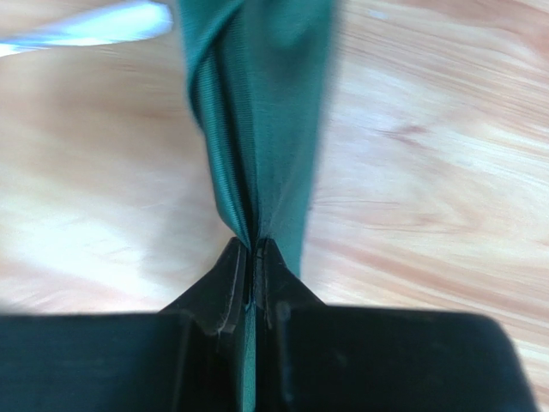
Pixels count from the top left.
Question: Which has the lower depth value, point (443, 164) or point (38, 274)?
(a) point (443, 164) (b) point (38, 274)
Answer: a

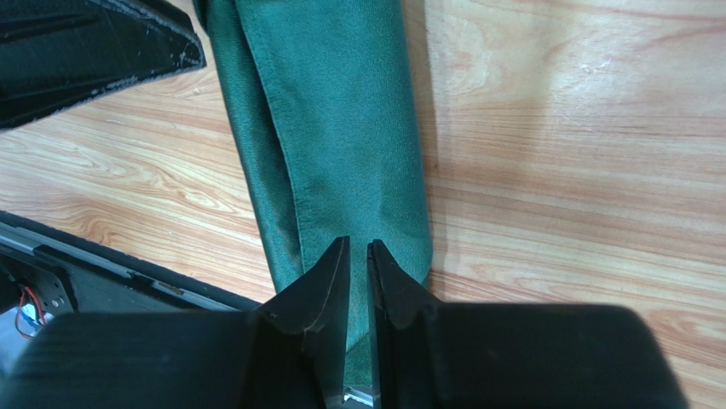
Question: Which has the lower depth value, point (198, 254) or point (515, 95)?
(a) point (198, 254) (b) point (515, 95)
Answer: b

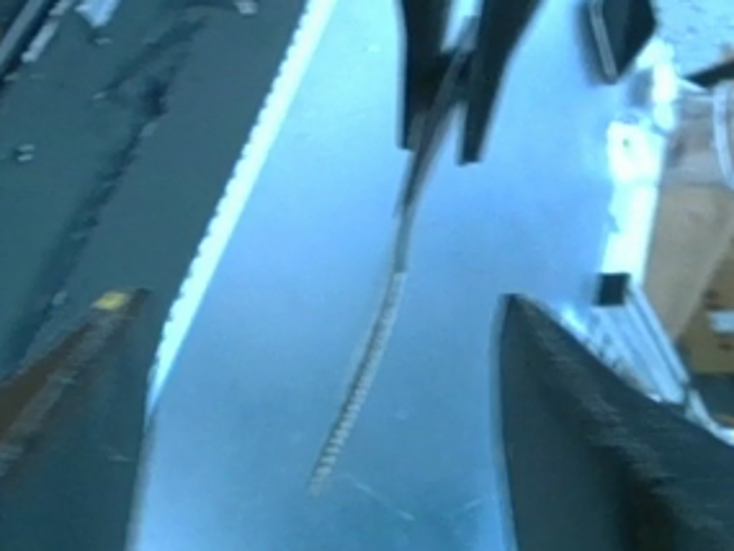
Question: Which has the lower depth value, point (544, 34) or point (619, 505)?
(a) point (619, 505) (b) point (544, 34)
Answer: a

